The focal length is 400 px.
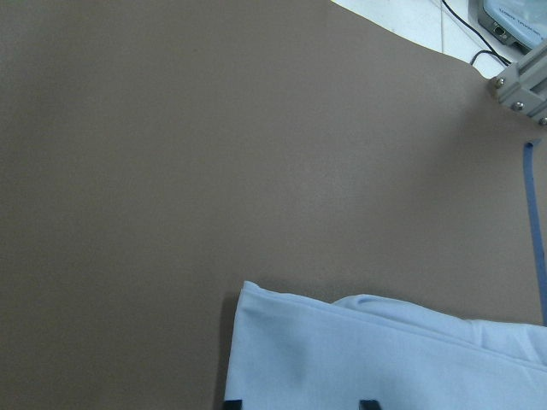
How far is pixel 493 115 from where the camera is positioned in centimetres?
34.0

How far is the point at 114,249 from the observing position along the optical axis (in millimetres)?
186

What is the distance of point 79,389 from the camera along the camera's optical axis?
0.520ft

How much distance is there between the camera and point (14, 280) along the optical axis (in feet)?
0.54

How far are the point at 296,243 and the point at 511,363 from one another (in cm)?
15.2

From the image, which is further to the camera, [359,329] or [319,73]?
[319,73]

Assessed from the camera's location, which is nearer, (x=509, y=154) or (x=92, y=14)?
(x=92, y=14)

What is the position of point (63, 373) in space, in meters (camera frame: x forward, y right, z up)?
(0.159, -0.084, -0.067)

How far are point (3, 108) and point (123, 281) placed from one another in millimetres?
106

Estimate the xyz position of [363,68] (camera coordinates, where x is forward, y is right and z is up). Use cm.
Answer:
(30.5, 6.9, 10.6)

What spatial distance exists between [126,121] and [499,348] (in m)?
0.26

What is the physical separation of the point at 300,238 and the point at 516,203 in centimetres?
19.0

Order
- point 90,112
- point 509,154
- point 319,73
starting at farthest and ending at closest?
1. point 509,154
2. point 319,73
3. point 90,112

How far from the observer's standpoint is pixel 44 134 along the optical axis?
196 millimetres

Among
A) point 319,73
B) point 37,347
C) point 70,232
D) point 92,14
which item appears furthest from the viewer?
point 319,73

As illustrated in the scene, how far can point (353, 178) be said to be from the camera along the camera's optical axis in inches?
10.08

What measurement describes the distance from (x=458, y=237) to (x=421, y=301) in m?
0.06

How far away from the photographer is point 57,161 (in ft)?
0.63

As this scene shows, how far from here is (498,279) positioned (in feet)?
0.87

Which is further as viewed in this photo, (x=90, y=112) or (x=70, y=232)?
(x=90, y=112)

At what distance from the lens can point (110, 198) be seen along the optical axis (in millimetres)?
195

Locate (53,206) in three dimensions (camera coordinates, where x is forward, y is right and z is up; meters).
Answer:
(0.184, -0.102, 0.001)

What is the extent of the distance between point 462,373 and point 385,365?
0.05 meters
